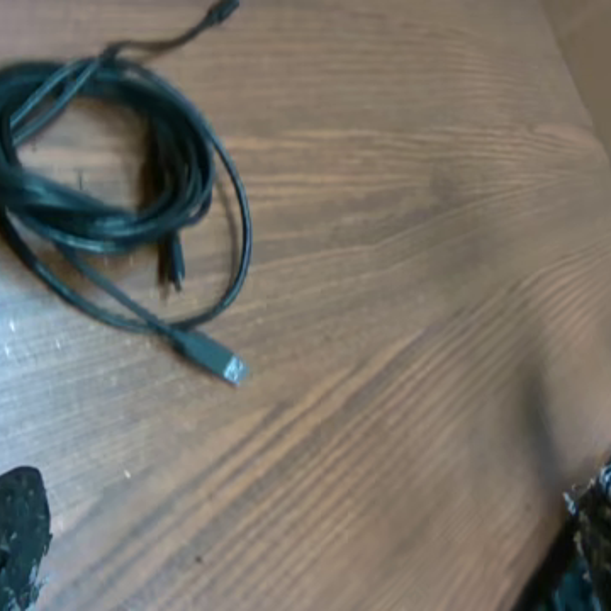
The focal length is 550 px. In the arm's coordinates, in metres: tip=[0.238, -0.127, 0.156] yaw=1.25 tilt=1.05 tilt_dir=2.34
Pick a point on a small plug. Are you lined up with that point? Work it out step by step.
Small plug: at (209, 355)
Spot straight below the gripper: (44, 527)
Error right in the picture ≈ 0.060 m
Error up in the picture ≈ 0.083 m
Picture right, in the arm's axes = (cos(yaw), sin(yaw)) = (cos(1.25), sin(1.25)) = (0.315, 0.949)
Picture up, in the arm's axes = (-sin(yaw), cos(yaw)) = (-0.949, 0.315)
Move = error right * picture right + error up * picture up = 0.060 * (0.315, 0.949) + 0.083 * (-0.949, 0.315) = (-0.060, 0.083) m
Goal = tip + move = (0.238, -0.127) + (-0.060, 0.083) = (0.178, -0.044) m
Distance to move = sqrt((-0.060)^2 + 0.083^2) = 0.102 m
Lined up (within 0.02 m)? 0.102 >= 0.02, so no
